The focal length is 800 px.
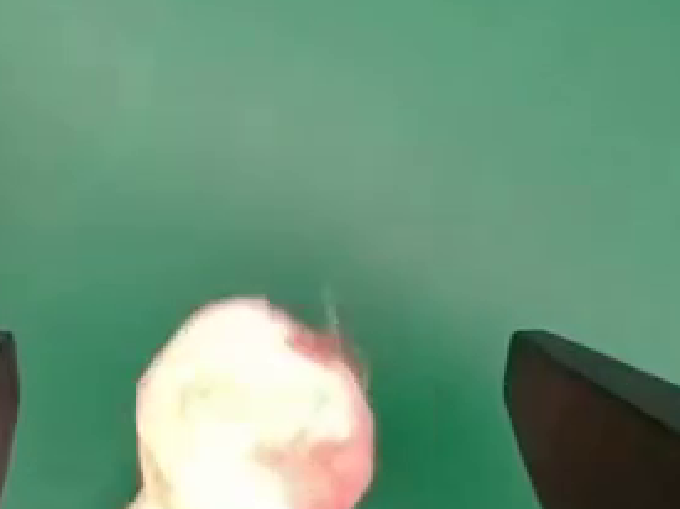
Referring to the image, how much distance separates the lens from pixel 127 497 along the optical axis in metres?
0.155

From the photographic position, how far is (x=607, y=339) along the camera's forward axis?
0.542 ft

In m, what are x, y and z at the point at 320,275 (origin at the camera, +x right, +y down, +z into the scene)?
(-0.005, 0.004, 0.160)

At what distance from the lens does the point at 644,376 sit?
0.096 meters

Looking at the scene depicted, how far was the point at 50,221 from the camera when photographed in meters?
0.155

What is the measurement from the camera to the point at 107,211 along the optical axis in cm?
15.6

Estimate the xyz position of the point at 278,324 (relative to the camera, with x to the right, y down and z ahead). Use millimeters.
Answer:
(-10, 11, 125)

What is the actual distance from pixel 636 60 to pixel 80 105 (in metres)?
0.110

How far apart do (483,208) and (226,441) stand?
0.238ft

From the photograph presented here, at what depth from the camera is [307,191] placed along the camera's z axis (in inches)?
6.30

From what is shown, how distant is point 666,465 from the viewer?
0.088 meters

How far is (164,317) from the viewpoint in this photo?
156 millimetres

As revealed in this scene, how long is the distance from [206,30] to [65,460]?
0.297ft

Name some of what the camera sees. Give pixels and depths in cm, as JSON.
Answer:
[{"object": "garlic bulb", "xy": [246, 445], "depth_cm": 11.9}]

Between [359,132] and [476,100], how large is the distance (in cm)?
2.3
